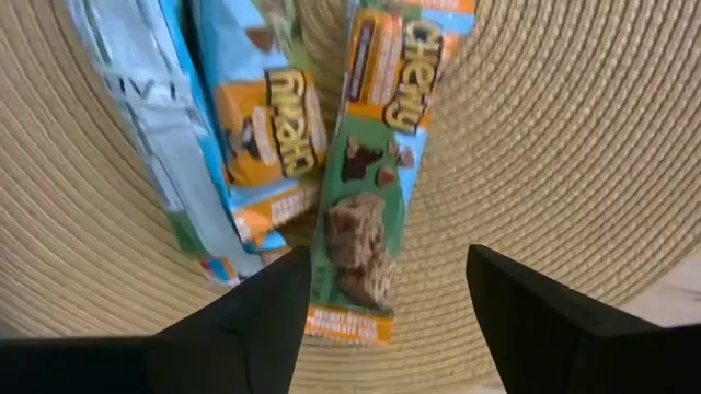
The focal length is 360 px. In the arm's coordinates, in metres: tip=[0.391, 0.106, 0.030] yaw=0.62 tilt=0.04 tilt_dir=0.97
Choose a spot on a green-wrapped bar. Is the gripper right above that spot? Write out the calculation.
Green-wrapped bar: pixel (366, 187)
Going straight down, the gripper lands at: (382, 234)
Gap right in the image ≈ -0.006 m
Gap up in the image ≈ 0.018 m
Image right, in the arm's axes = (cos(yaw), sin(yaw)) = (cos(0.62), sin(0.62)) = (0.814, 0.581)
Image up, in the arm's axes = (-sin(yaw), cos(yaw)) = (-0.581, 0.814)
Move = gap right · image right + gap up · image up = -0.006 · (0.814, 0.581) + 0.018 · (-0.581, 0.814) = (-0.015, 0.011) m
Goal = tip + move = (0.391, 0.106) + (-0.015, 0.011) = (0.376, 0.117) m
Distance to move = √((-0.015)² + 0.011²) = 0.019 m
Lined up (within 0.02 m)? 0.019 < 0.02, so yes
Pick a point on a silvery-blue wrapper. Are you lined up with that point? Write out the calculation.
Silvery-blue wrapper: pixel (138, 109)
Going straight down, the gripper lands at: (382, 234)
Gap right in the image ≈ -0.071 m
Gap up in the image ≈ 0.043 m
Image right, in the arm's axes = (cos(yaw), sin(yaw)) = (cos(0.62), sin(0.62)) = (0.814, 0.581)
Image up, in the arm's axes = (-sin(yaw), cos(yaw)) = (-0.581, 0.814)
Move = gap right · image right + gap up · image up = -0.071 · (0.814, 0.581) + 0.043 · (-0.581, 0.814) = (-0.083, -0.006) m
Goal = tip + move = (0.391, 0.106) + (-0.083, -0.006) = (0.308, 0.100) m
Distance to move = √((-0.083)² + (-0.006)²) = 0.083 m
Lined up (within 0.02 m)? 0.083 ≥ 0.02, so no
